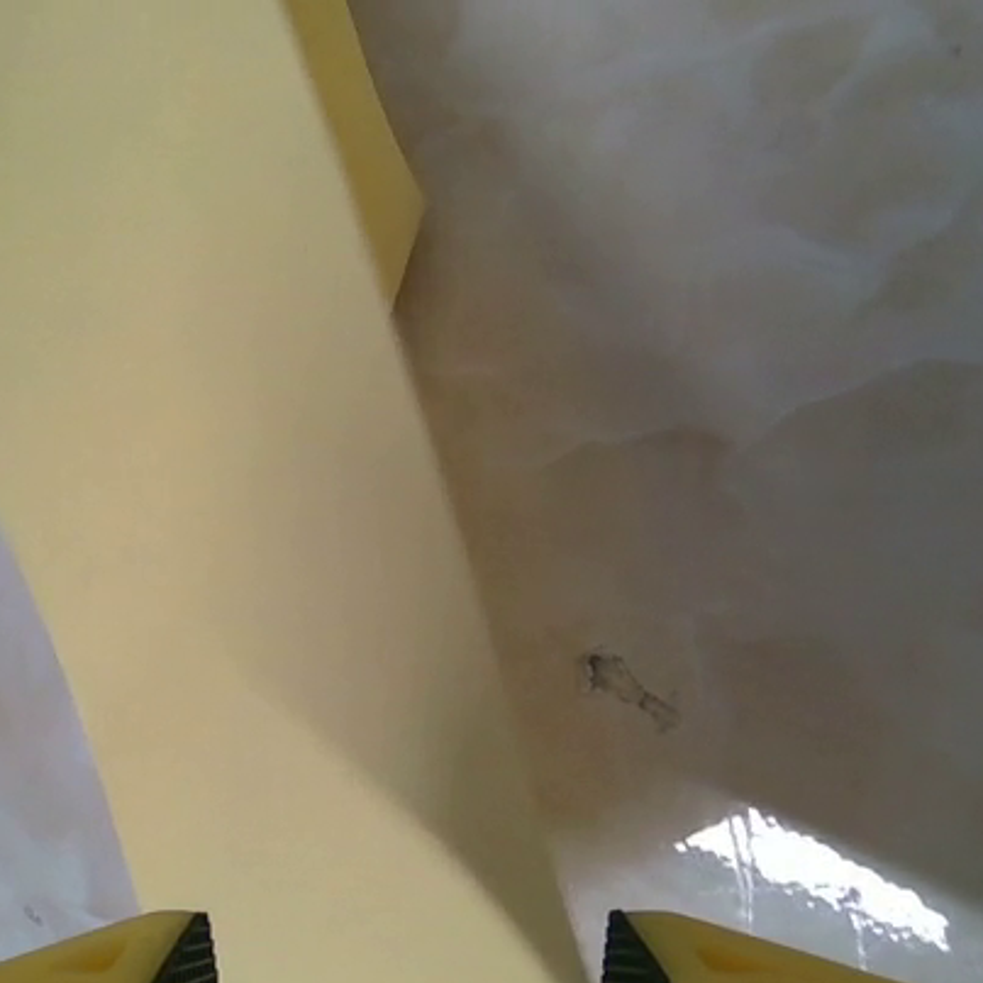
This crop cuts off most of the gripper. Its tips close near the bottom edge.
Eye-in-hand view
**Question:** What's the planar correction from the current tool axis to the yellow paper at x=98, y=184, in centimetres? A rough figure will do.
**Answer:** left by 4 centimetres, up by 7 centimetres

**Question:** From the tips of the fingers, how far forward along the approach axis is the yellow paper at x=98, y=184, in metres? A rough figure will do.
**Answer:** ~0.08 metres

